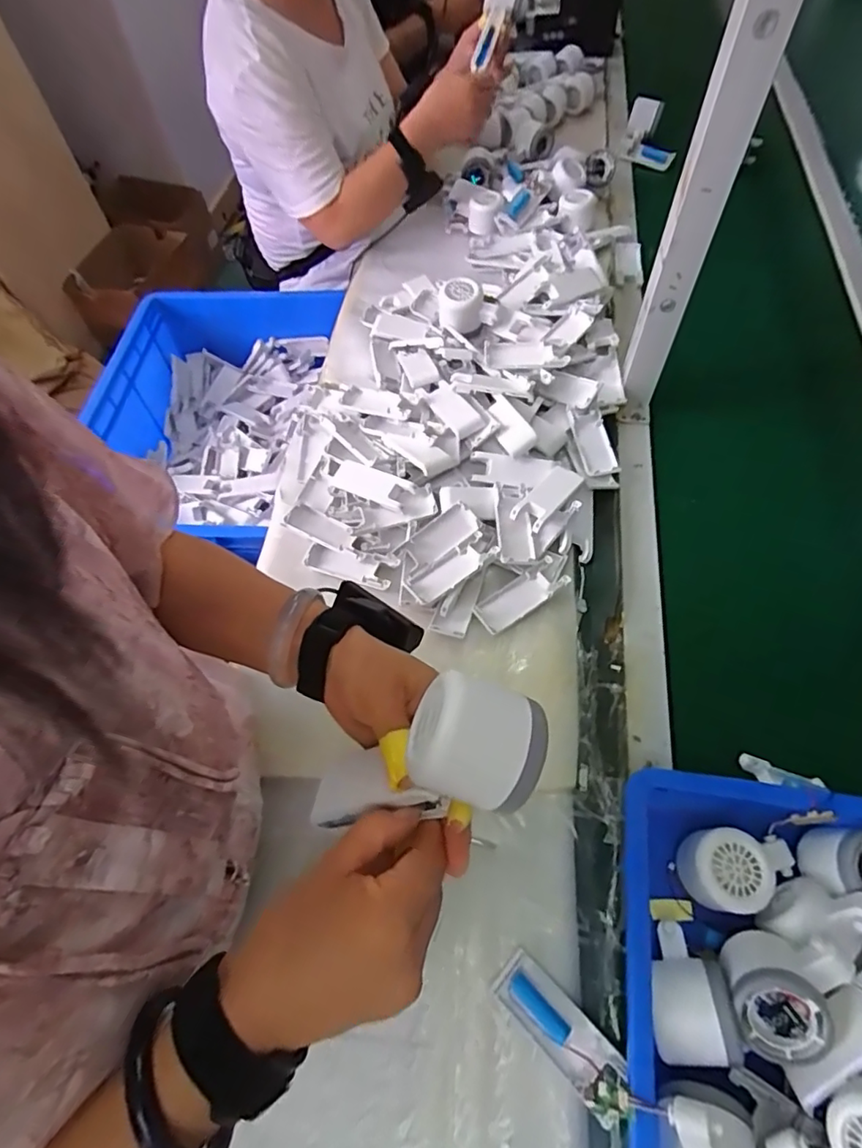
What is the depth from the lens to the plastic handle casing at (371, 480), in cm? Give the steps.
Edges: (327, 465), (414, 495)
Physical size parallel to the image plane: about 10.7 cm
Size in pixels = sqrt((414 - 327)^2 + (495 - 465)^2) = 92 px
Focal length: about 550 px
Depth = focal length * physical size / size in pixels = 550 * 10.7 / 92 = 64.0 cm
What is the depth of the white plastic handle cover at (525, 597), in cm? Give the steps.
Edges: (479, 621), (567, 557)
Physical size parallel to the image plane: about 11.5 cm
Size in pixels = sqrt((567 - 479)^2 + (621 - 557)^2) = 109 px
Depth = focal length * physical size / size in pixels = 550 * 11.5 / 109 = 58.0 cm
